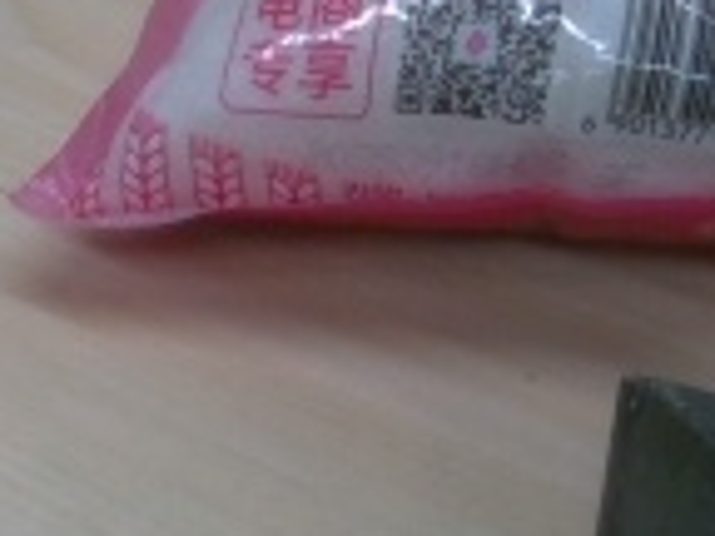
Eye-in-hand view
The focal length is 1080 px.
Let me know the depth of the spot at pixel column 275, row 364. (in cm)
17.7 centimeters

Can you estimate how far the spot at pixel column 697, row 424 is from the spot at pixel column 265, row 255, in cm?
11.1 centimeters

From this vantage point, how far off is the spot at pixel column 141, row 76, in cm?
18.2 centimeters

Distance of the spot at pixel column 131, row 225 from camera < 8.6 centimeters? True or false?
false

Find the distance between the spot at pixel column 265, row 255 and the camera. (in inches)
7.6 inches

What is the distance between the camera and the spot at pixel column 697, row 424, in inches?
3.6 inches

